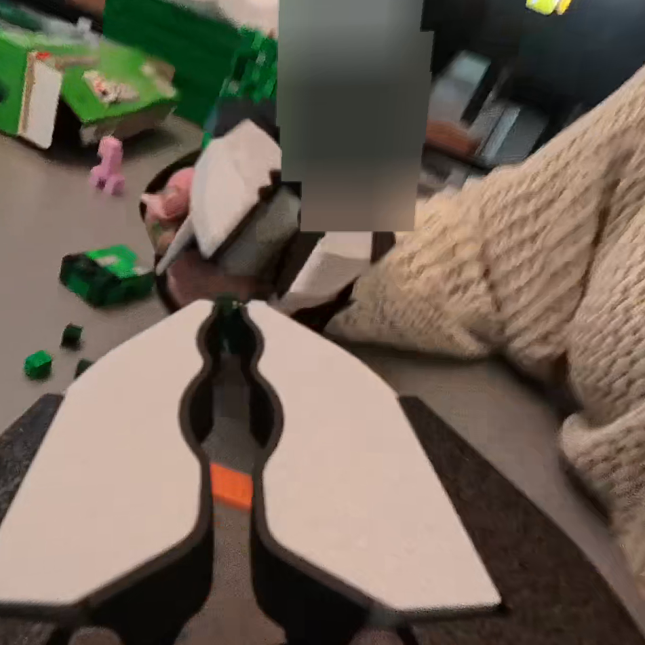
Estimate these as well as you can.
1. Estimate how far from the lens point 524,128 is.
Looks like 376 centimetres.
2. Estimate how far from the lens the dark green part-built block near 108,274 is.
Looks like 30 centimetres.
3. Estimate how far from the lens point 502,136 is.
Looks like 389 centimetres.
